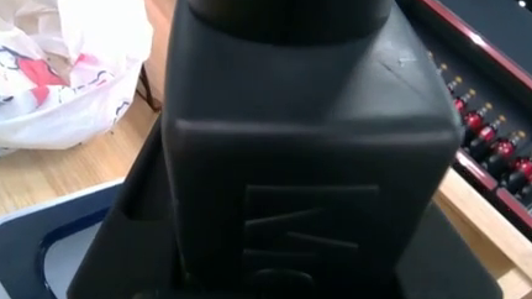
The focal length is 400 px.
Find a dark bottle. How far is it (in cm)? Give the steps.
Position in the image: (502, 147)
Edge pixels: (490, 172), (513, 132)
Span in pixels = √((513 − 490)² + (172 − 132)²) = 46 px
Physical span ≈ 20.4 cm
Distance from the camera = focal length × physical span / span in pixels = 400 × 20.4 / 46 = 177.4 cm
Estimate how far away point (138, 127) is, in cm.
40.2
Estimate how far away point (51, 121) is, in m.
0.22
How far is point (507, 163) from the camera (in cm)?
172.1
